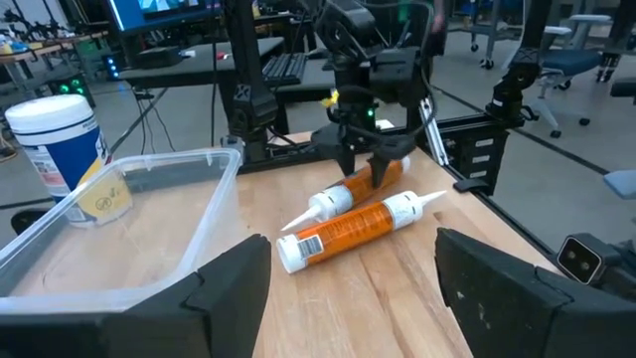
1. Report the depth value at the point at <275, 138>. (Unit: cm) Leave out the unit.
83.6
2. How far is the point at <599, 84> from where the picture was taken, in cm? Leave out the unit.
345.3
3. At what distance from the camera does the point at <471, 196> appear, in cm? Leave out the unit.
54.7
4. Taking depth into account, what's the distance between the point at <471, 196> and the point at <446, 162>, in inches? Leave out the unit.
4.8
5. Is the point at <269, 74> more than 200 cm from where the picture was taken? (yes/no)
No
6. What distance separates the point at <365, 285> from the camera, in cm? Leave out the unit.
40.5
